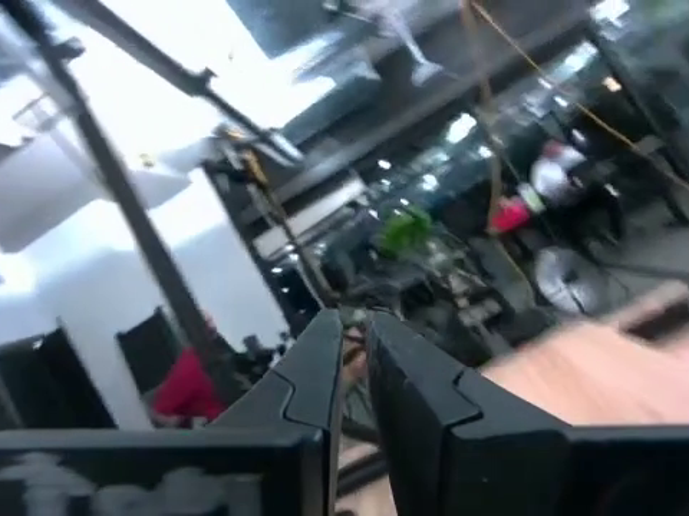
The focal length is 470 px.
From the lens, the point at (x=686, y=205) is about 4.26 metres away.
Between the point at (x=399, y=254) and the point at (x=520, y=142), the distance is 2.93 metres.
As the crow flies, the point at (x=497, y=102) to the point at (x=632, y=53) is 1.27 metres.
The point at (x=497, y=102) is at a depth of 4.43 metres.
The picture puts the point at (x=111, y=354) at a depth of 3.66 metres.
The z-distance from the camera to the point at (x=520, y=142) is 4.41 metres.
